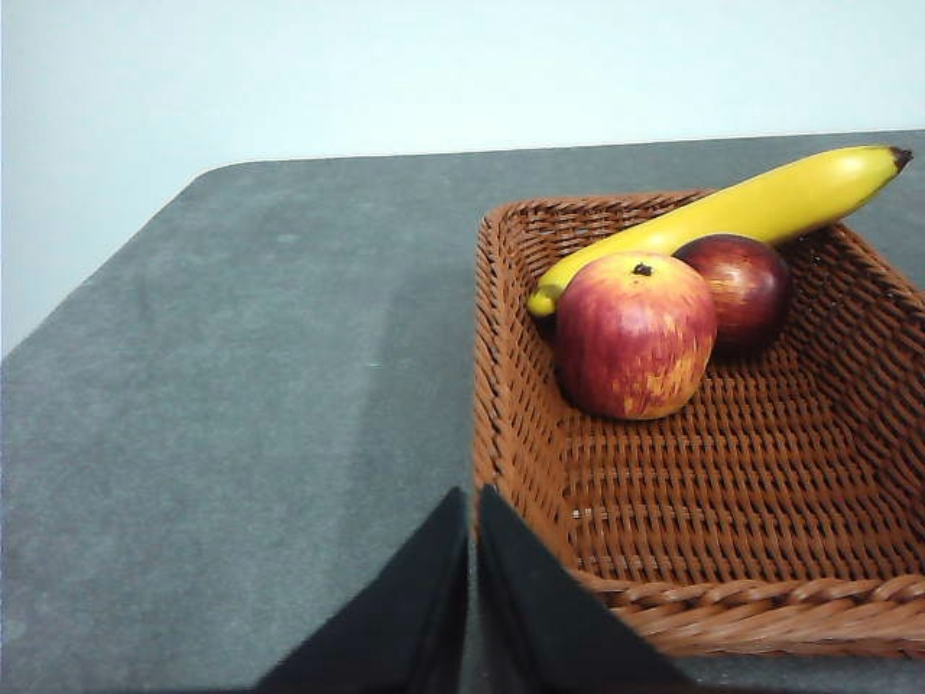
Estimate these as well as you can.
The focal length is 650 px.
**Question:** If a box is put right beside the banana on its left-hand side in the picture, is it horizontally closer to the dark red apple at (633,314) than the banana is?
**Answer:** yes

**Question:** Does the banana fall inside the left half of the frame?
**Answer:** no

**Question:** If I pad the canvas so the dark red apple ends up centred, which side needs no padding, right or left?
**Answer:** left

